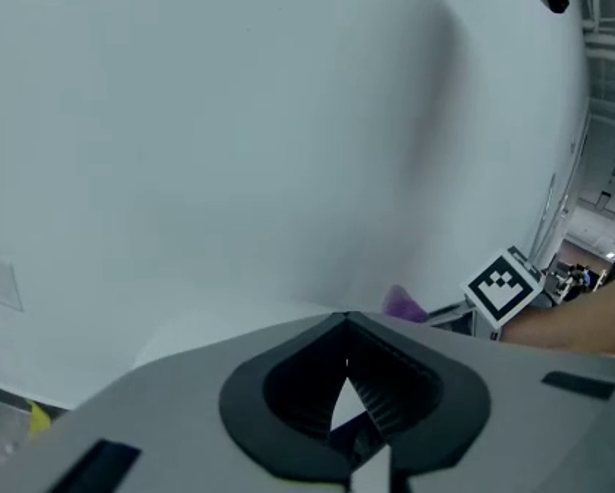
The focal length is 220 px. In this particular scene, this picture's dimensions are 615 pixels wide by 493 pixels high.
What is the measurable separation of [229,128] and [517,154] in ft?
2.609

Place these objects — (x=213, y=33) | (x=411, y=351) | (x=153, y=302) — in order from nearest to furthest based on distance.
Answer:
1. (x=411, y=351)
2. (x=213, y=33)
3. (x=153, y=302)

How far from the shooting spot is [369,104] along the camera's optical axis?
9.92 inches

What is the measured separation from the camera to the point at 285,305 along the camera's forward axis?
1.259 ft

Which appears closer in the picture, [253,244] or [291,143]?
[291,143]

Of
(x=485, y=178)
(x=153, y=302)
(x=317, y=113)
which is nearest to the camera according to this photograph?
(x=317, y=113)

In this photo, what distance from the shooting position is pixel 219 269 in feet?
0.983

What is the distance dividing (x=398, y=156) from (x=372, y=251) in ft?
0.591

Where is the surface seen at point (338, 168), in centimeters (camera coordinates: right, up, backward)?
(4.1, 10.7, -28.8)

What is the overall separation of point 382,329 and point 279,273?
0.868ft

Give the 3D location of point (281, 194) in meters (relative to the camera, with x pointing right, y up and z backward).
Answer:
(-0.035, 0.066, -0.279)

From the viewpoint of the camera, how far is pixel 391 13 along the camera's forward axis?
0.606 ft

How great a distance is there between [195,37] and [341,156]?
220mm

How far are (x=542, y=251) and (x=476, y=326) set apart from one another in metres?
2.234

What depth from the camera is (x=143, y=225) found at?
0.232m

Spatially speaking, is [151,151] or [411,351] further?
[151,151]

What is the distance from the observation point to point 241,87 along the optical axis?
196 millimetres

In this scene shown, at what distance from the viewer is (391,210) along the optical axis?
367 mm

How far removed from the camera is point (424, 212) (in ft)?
1.336

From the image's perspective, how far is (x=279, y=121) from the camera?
0.229 metres

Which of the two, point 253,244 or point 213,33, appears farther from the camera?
point 253,244

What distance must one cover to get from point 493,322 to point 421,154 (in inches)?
11.28

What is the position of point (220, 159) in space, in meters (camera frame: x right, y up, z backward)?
(-0.098, 0.093, -0.230)
